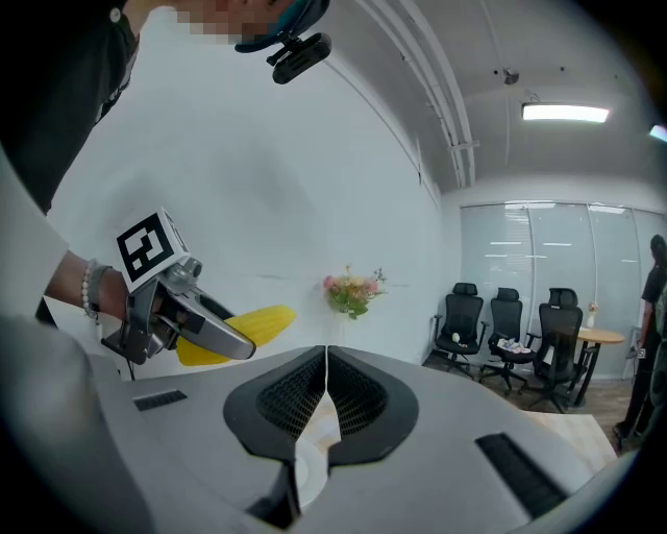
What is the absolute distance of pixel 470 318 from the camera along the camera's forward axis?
159.9 centimetres

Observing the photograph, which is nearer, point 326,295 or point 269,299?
point 269,299

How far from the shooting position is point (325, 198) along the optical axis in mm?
500

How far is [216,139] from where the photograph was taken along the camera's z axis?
0.257 m

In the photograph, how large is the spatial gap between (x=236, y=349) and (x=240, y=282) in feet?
0.739

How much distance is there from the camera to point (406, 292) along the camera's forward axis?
1032 millimetres

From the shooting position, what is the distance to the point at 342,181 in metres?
0.554

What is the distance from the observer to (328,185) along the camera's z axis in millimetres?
508

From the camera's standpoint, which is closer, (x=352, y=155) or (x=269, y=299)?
(x=269, y=299)

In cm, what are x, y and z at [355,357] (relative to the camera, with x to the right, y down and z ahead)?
(1.4, 5.4, 8.7)

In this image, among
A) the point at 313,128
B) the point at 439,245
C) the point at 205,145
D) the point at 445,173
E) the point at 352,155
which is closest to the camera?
the point at 205,145

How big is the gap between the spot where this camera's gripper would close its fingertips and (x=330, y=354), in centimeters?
1.4

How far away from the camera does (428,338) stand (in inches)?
69.25

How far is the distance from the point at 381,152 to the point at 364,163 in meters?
0.255

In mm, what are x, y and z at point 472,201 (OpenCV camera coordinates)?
(2152, -1011, 1858)

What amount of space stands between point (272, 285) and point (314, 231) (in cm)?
20.4

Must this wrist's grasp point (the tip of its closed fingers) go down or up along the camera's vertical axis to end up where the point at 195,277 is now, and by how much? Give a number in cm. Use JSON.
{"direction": "up", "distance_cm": 3.9}

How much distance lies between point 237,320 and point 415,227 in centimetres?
128.9

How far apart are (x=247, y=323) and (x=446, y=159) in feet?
10.956

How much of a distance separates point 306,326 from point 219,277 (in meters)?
0.285

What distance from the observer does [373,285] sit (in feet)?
1.465

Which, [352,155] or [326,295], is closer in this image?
[326,295]

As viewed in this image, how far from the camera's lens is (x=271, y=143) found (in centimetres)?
35.5

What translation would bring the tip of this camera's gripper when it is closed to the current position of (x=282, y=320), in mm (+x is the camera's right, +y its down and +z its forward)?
(-57, 15, 83)

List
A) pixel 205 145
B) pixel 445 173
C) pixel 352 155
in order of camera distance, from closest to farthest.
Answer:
pixel 205 145 → pixel 352 155 → pixel 445 173

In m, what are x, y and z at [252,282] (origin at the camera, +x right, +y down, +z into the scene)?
(-0.193, 0.036, 0.351)

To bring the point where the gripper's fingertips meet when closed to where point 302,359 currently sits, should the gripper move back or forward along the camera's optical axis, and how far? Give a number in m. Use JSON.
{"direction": "back", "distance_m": 0.021}
